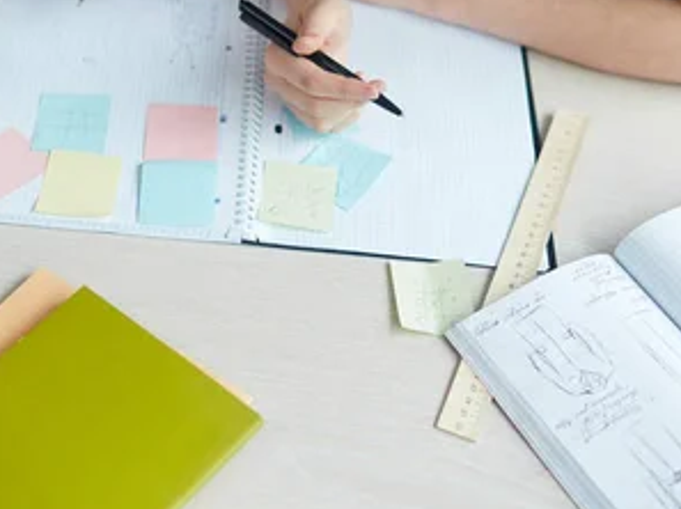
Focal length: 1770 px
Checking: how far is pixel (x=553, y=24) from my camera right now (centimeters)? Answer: 120.1 centimeters
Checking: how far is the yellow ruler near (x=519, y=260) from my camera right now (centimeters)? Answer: 108.7 centimeters
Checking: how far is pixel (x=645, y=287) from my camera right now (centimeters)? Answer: 107.7 centimeters
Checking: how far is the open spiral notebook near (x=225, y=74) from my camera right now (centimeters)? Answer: 118.9 centimeters
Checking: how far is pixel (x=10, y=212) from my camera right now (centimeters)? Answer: 109.7 centimeters
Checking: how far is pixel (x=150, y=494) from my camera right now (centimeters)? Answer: 96.7 centimeters
